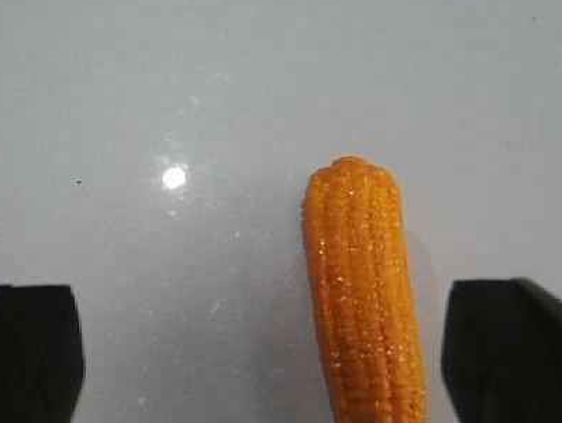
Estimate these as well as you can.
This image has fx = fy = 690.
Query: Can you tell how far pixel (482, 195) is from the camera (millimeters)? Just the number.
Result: 354
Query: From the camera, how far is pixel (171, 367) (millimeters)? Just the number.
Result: 335
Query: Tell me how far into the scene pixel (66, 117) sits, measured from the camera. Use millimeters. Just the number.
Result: 408
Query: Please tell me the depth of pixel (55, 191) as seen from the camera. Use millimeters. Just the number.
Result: 386
